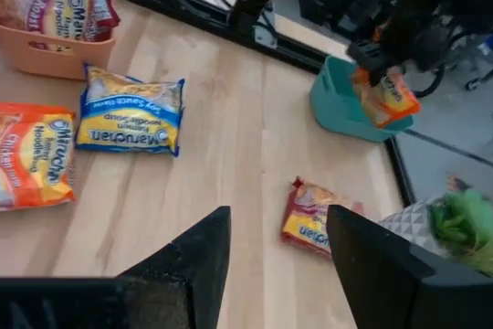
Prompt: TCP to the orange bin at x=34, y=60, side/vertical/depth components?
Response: 281 mm left, then 50 mm up, then 292 mm forward

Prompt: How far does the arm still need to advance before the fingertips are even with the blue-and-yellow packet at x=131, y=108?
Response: 279 mm

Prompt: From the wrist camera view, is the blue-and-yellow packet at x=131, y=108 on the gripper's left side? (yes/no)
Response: yes

